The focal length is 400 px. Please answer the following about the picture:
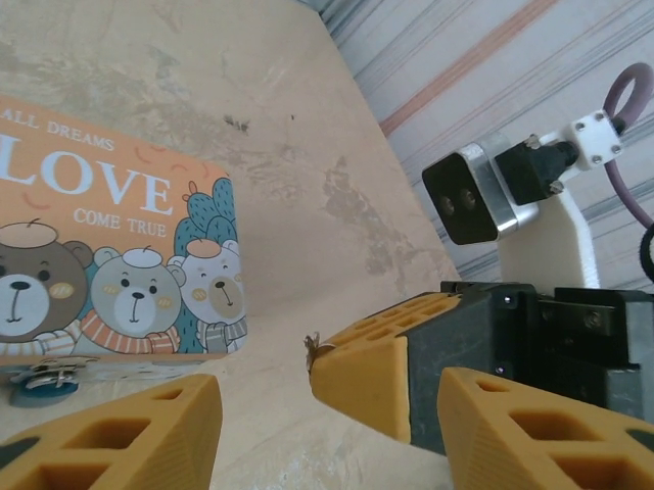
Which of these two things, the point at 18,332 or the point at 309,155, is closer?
the point at 18,332

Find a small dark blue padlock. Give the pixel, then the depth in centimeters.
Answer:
(36, 386), 19.2 centimeters

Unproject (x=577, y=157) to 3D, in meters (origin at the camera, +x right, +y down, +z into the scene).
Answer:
(0.106, -0.036, 0.165)

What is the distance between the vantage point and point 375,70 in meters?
0.739

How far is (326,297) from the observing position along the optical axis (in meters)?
0.399

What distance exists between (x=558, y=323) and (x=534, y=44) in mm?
591

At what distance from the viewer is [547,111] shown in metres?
0.588

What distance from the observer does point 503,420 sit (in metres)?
0.067

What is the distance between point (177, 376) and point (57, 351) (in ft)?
0.349

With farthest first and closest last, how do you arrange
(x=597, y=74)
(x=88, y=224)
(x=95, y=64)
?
(x=597, y=74)
(x=95, y=64)
(x=88, y=224)

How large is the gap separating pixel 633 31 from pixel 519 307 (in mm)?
577

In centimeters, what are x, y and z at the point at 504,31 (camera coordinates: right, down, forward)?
(27.6, -32.7, 60.6)

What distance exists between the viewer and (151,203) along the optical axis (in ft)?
0.741

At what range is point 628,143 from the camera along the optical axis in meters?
0.537

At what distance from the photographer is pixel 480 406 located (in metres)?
0.072

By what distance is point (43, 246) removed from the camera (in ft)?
0.585

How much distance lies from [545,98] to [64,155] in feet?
2.047

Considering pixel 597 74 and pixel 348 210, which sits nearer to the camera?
pixel 348 210
